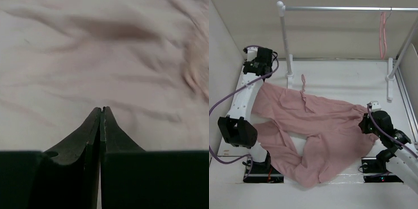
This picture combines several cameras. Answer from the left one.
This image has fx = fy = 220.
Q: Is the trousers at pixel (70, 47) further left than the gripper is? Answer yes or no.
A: yes
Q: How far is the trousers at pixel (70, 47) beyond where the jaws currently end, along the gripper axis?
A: roughly 9.5 centimetres
